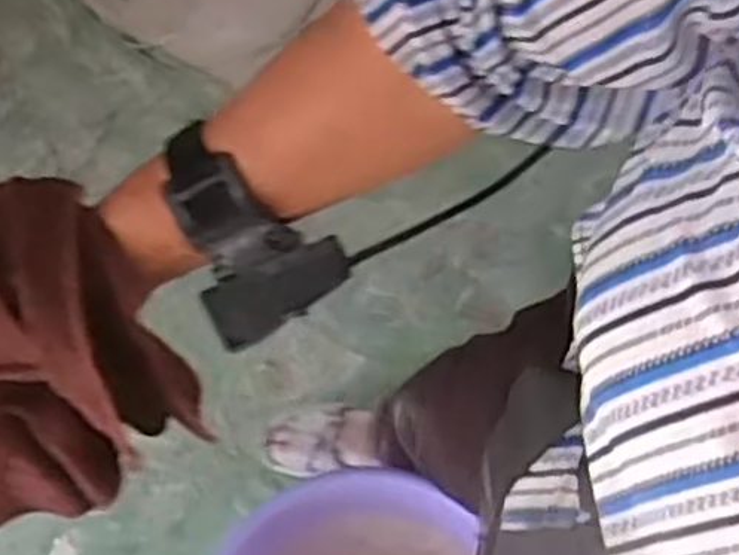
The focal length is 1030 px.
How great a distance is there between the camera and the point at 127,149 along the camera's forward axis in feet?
4.967

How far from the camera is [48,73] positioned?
1547 millimetres

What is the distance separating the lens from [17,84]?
1.546 m

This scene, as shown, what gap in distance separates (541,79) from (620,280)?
14.9 centimetres

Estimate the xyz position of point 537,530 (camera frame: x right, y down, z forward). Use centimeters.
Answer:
(6.0, 9.0, 37.1)

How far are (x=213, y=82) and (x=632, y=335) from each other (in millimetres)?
1349

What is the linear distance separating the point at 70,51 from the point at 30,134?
152 mm

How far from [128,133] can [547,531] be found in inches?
49.00

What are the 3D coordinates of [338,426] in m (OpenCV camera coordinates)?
(-0.038, 0.184, 1.294)

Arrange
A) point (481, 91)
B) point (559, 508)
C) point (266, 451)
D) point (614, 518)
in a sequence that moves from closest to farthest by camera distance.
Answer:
point (614, 518)
point (559, 508)
point (481, 91)
point (266, 451)

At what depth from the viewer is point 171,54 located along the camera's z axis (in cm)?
156.6

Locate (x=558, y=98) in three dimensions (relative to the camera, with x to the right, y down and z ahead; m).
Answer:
(0.076, -0.072, 0.410)

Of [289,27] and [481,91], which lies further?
[289,27]

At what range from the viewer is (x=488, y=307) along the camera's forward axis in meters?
1.450

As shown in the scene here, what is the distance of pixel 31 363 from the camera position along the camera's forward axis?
1.603 feet

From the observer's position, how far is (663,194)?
0.894 ft

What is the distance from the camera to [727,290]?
0.242 metres

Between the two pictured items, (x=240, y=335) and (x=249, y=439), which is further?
(x=249, y=439)

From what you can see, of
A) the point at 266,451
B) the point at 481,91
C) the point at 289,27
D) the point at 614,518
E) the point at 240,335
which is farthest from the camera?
the point at 289,27

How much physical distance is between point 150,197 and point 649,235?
0.835ft

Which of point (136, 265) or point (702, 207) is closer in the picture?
point (702, 207)

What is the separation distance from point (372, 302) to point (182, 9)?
0.592 meters

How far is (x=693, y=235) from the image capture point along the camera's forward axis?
0.257 metres
